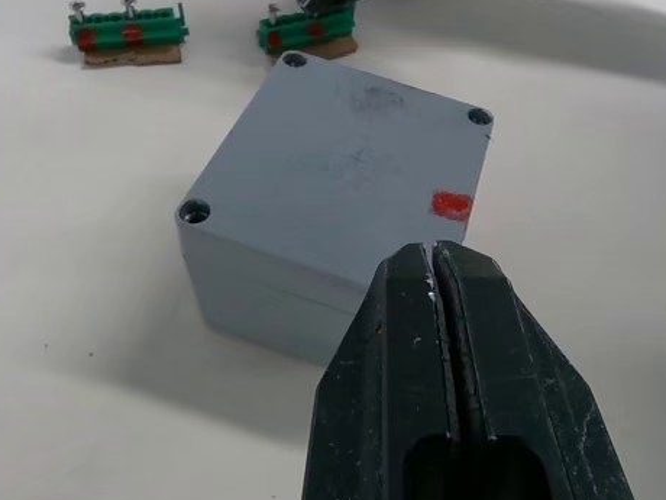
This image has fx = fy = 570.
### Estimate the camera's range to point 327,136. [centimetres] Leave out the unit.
16.6

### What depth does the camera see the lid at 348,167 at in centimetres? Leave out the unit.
15.9

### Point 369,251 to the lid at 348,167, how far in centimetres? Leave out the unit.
2.9

